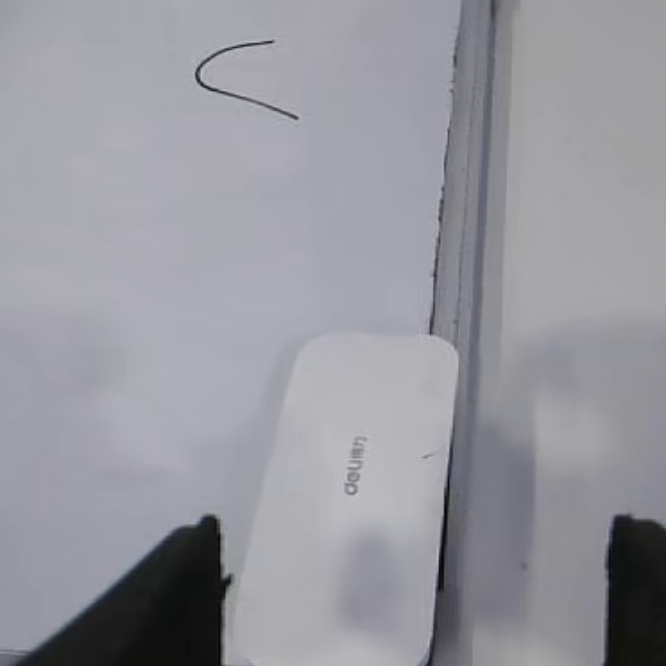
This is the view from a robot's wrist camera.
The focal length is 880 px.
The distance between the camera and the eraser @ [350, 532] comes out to 284 mm.
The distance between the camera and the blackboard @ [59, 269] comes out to 389 mm.
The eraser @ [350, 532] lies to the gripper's left.
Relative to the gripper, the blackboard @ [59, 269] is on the left.
